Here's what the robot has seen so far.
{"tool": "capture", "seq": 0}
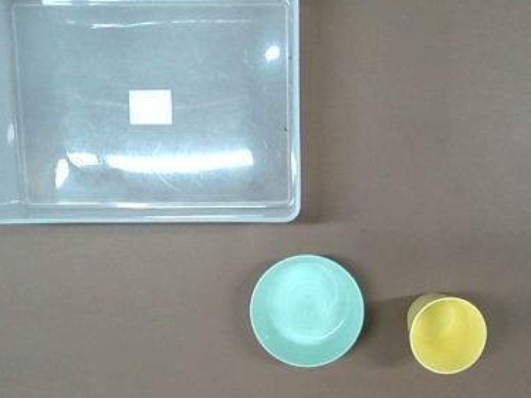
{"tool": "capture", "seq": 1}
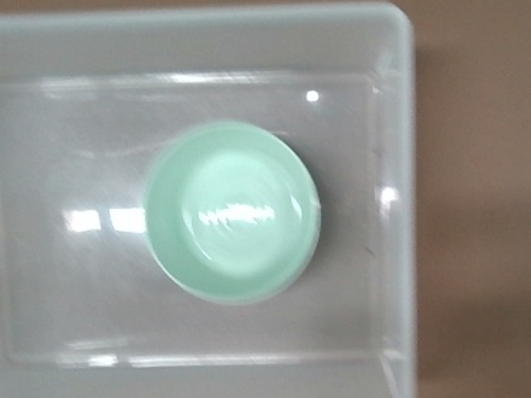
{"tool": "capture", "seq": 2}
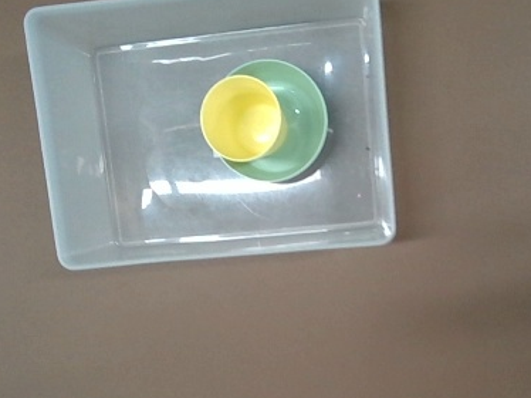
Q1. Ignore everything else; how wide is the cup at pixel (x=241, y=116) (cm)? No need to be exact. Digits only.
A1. 8

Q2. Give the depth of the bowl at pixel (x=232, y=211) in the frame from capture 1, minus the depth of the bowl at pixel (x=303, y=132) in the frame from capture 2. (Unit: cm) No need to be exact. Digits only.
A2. -12

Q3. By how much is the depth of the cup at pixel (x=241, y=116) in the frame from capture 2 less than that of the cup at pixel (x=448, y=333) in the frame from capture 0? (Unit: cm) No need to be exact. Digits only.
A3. 9

